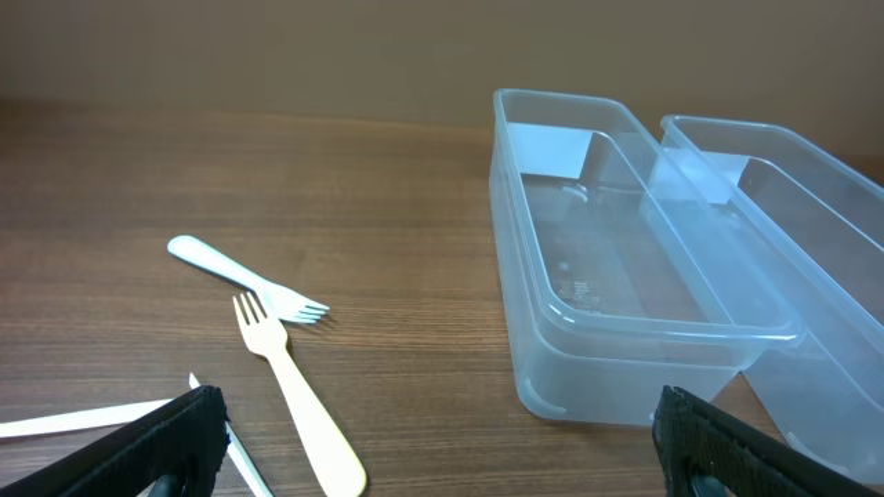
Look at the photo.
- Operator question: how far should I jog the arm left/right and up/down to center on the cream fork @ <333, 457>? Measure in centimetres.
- 5.8 centimeters to the left and 13.4 centimeters down
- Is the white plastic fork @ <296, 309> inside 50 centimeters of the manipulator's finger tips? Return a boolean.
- True
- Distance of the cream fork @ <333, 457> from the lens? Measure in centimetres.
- Approx. 24.0 centimeters
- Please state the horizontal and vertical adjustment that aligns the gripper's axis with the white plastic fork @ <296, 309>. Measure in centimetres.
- 10.4 centimeters to the left and 10.7 centimeters down
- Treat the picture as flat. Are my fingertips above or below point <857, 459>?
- Above
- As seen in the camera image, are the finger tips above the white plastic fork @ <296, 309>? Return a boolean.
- False
